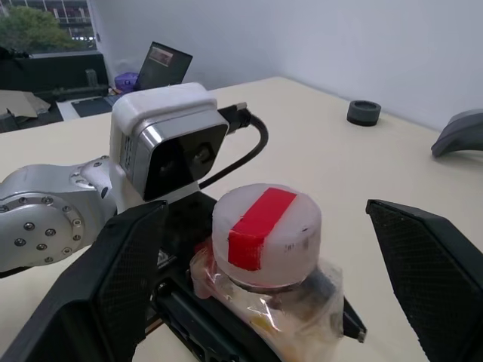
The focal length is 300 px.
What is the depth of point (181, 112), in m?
0.132
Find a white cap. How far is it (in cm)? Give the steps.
Position in the image: (267, 225)
Endpoints: (213, 234), (319, 237)
Span in the image = √((319 − 213)² + (237 − 234)²) = 106 px
Physical span ≈ 3.6 cm
Depth = focal length × physical span ÷ span in the image = 300 × 3.6 ÷ 106 = 10.2 cm
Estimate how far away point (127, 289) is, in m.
0.068
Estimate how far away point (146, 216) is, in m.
0.082
